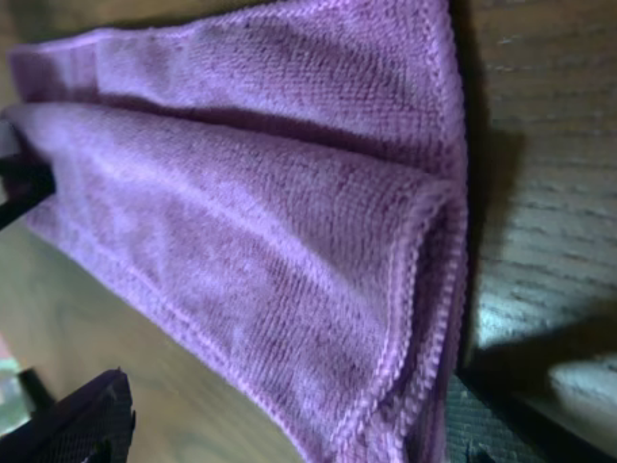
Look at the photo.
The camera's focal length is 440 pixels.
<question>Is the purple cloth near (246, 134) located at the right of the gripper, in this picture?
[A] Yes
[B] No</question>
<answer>B</answer>
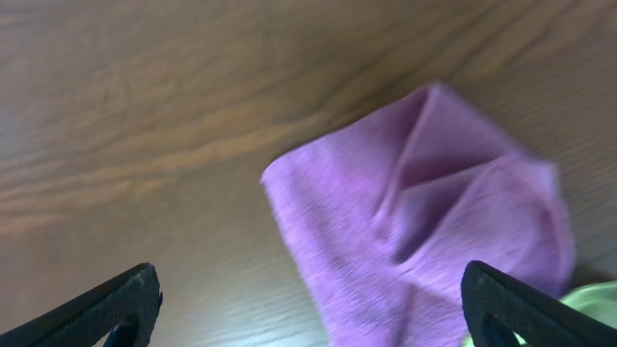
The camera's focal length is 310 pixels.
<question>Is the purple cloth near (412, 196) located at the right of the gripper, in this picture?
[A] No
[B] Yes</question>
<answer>B</answer>
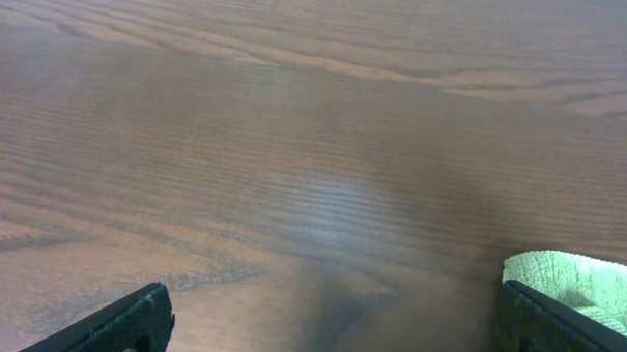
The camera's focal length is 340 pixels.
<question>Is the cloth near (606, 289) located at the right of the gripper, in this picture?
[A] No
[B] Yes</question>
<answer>B</answer>
